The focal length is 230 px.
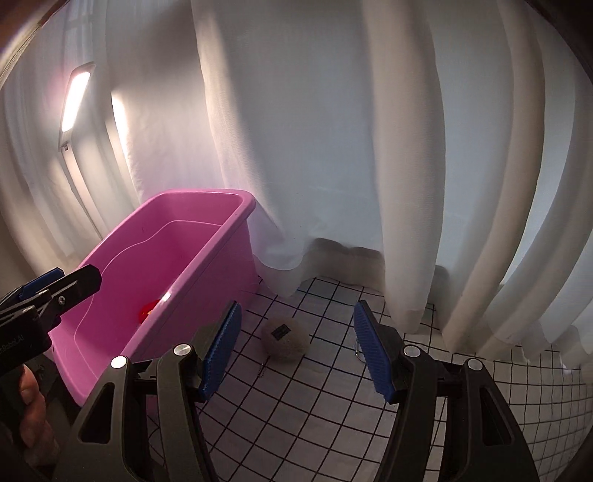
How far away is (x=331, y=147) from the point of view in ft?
0.936

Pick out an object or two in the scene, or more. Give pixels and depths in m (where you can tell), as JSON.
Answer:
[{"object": "pink plastic tub", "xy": [222, 237], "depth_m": 0.257}, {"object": "lit lamp bar", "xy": [76, 100]}, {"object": "grey fuzzy ball", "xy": [284, 337], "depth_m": 0.317}]

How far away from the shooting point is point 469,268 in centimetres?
23.1

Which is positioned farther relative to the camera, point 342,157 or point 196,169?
point 196,169

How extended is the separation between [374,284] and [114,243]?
0.494 meters

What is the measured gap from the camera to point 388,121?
0.616ft

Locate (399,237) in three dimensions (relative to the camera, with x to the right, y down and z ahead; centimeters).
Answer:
(12.6, -1.7, 25.6)

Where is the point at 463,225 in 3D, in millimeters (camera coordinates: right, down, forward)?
(226, -34, 246)

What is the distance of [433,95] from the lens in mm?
140

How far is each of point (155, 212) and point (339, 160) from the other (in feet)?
1.205

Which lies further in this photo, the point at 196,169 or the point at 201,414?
the point at 196,169

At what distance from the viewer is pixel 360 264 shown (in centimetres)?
40.1

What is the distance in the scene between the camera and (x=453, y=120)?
18.6 cm

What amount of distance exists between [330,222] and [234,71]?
0.272 metres

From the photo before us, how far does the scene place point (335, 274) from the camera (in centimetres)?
43.6

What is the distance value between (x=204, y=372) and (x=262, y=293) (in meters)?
0.355

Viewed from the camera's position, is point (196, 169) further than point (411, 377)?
Yes

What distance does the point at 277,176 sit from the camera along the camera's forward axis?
298mm
